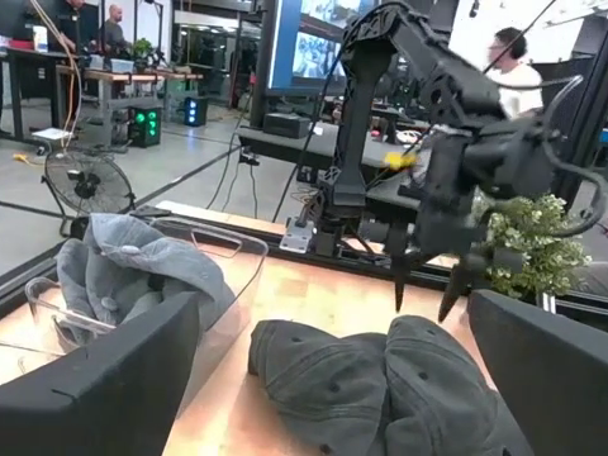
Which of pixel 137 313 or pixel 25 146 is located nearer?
pixel 137 313

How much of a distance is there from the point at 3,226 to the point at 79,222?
2.435 m

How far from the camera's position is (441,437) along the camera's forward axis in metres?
0.369

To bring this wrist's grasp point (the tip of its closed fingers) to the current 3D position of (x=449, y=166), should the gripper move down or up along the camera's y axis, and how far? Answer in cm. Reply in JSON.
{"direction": "up", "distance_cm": 8.4}

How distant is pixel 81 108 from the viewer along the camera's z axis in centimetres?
461.3

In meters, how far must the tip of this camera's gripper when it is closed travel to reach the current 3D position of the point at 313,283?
0.600

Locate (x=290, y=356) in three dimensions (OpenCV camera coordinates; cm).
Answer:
(-1.3, 12.6, 40.1)

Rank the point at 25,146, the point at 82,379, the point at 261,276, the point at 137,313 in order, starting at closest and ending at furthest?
1. the point at 82,379
2. the point at 137,313
3. the point at 261,276
4. the point at 25,146

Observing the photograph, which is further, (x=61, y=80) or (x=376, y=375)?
(x=61, y=80)

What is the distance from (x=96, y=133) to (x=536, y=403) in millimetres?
5330

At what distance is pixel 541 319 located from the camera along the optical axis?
0.085 m

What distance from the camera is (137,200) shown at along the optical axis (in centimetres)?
331.9

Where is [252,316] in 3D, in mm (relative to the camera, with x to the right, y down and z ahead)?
(-73, 125, 580)

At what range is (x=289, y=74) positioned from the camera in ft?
3.926

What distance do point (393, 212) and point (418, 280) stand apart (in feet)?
1.150

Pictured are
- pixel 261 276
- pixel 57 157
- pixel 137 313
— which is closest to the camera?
pixel 137 313

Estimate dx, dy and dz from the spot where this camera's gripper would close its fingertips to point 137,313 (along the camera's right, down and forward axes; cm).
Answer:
(-16.4, 6.1, 27.1)

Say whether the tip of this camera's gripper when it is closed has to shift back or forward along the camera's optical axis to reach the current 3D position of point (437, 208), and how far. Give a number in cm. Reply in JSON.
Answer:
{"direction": "forward", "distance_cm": 32.3}

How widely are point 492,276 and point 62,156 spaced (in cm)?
268.1

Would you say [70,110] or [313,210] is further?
[70,110]

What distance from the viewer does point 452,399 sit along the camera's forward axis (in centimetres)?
39.3

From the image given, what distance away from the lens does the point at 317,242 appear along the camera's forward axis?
767mm

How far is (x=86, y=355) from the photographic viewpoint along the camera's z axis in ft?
0.230

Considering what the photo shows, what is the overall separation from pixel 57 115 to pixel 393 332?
5.074 metres

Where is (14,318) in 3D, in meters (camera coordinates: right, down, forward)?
(-0.349, 0.109, 0.479)

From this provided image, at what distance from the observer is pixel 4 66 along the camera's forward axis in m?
4.041

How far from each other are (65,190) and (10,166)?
154.6 centimetres
